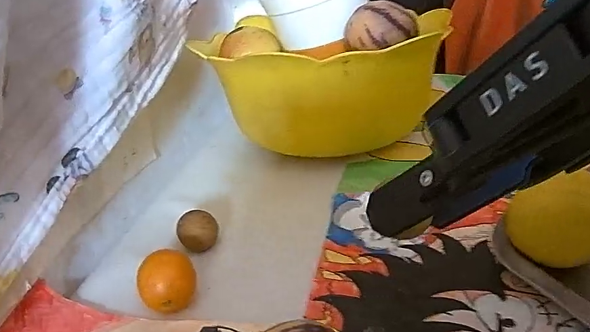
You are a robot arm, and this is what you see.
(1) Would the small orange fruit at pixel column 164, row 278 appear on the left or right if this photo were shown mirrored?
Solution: Right.
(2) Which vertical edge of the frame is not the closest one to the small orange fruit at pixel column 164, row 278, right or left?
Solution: Right.
